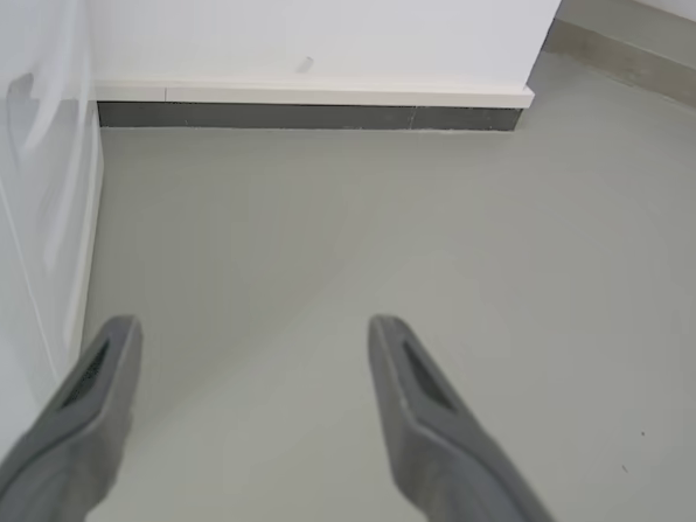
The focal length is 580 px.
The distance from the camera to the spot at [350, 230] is 77.6 cm.
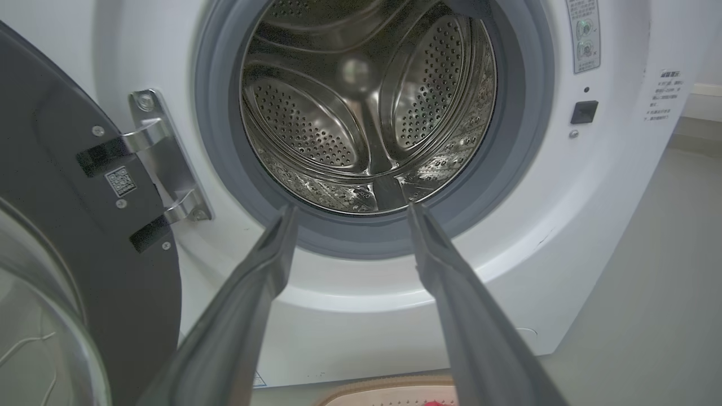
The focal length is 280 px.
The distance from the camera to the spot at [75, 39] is 19.7 cm.
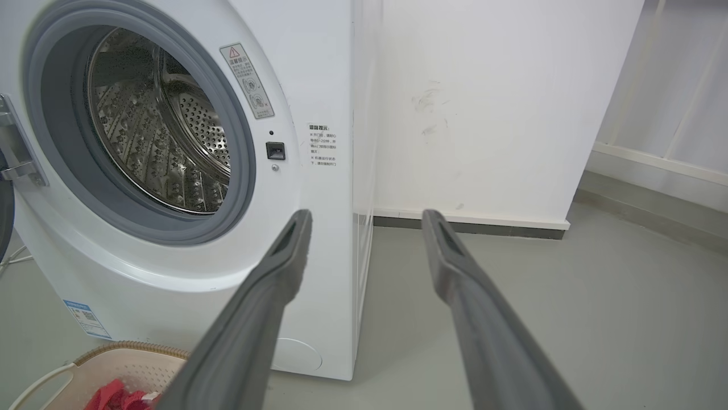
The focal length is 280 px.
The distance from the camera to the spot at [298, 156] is 33.4 cm.
